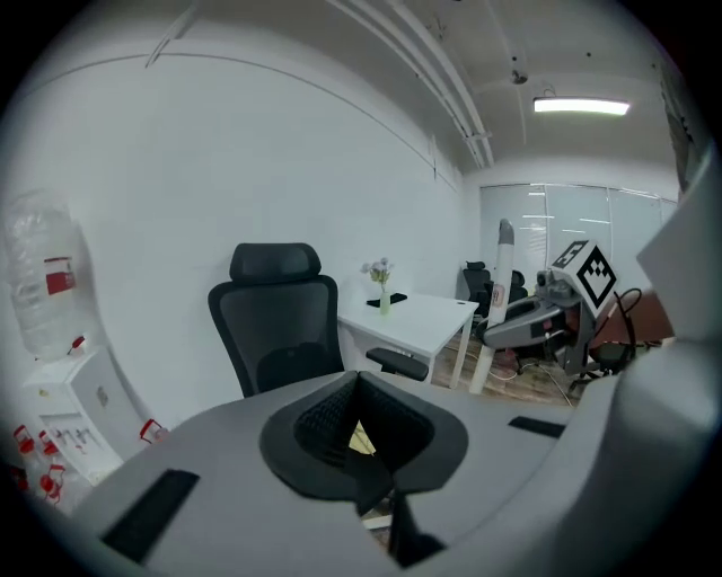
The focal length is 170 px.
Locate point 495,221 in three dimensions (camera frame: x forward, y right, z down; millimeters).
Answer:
(2103, 2143, -1065)

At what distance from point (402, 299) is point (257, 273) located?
0.966 meters

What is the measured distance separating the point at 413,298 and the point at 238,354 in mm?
1176

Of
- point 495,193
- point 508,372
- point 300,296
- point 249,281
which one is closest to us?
point 249,281

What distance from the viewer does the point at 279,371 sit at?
1.862 feet

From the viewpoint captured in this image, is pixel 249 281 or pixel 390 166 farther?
pixel 390 166

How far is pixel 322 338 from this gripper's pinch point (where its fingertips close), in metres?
0.638

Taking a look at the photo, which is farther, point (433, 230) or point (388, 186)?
point (433, 230)

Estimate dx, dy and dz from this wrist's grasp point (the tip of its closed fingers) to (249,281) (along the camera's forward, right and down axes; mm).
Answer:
(439, -389, -85)

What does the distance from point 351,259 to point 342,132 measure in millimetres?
774

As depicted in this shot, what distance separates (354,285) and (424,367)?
2.118ft

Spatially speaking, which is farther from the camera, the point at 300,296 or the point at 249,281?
the point at 300,296

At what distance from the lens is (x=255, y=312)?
0.557 m

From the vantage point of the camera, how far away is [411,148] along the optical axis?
48.86 inches

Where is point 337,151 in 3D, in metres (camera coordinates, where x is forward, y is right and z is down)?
(0.792, -0.107, -0.774)

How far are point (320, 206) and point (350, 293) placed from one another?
20.07 inches

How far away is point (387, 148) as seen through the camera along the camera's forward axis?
1.047 metres

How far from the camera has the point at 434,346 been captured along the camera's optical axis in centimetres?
55.9

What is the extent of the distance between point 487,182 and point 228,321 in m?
3.460

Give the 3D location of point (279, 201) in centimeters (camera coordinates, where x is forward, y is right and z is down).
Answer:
(65.1, -33.6, -38.6)

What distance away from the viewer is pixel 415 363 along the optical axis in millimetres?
518

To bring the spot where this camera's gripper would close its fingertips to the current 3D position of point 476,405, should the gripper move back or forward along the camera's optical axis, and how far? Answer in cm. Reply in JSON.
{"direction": "back", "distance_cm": 5.7}

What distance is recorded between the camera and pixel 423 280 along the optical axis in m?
1.616

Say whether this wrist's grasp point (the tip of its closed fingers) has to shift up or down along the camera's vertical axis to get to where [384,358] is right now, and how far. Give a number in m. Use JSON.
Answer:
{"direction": "down", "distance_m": 0.188}

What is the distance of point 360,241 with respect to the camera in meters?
1.004

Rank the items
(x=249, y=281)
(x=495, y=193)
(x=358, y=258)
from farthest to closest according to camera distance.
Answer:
(x=495, y=193) > (x=358, y=258) > (x=249, y=281)

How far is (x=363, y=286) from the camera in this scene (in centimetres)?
108.2
